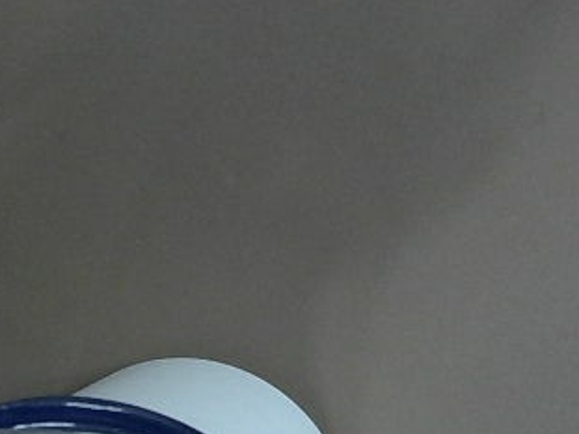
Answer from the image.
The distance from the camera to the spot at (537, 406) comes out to 24.8 cm.
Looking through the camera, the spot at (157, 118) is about 26.2 cm away.
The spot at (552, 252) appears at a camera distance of 24.9 cm.
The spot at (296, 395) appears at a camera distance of 25.4 cm.
